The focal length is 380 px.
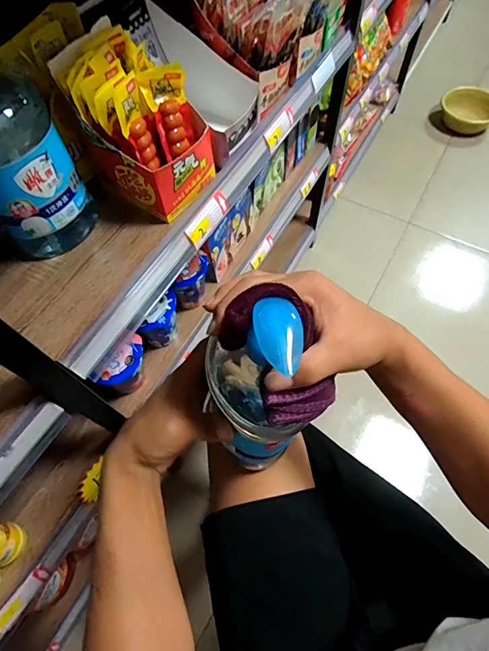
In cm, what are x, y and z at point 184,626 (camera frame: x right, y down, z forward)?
(-5.0, 25.3, 31.7)

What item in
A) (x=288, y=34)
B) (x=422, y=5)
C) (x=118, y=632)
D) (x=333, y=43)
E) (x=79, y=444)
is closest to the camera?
(x=118, y=632)

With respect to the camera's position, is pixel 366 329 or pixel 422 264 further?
pixel 422 264

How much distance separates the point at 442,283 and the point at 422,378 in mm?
1432

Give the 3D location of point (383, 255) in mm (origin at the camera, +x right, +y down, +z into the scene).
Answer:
(593, -300, 1609)

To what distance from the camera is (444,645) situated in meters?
0.302

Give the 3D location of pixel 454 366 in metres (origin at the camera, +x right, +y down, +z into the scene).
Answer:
(0.976, 0.193, 1.757)

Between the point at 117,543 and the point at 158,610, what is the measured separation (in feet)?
0.205

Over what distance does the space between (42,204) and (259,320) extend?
1.158 feet

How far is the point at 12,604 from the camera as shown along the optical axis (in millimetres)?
570

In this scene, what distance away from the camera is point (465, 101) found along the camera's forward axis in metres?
1.695

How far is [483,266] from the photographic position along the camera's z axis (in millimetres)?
1439

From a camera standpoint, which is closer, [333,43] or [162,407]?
[162,407]

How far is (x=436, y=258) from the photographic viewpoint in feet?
5.000

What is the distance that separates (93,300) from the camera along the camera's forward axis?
48.4 centimetres

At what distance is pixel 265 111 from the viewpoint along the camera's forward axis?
63.6 cm

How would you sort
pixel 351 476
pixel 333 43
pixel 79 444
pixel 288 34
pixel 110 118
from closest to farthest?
pixel 110 118, pixel 351 476, pixel 288 34, pixel 79 444, pixel 333 43

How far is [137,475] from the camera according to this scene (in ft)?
1.098

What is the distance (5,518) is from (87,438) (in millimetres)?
168

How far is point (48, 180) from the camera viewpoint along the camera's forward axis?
1.449 ft

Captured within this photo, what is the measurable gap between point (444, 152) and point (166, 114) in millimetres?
1646

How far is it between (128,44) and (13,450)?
49.7 centimetres

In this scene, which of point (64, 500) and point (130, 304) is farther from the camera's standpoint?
point (64, 500)
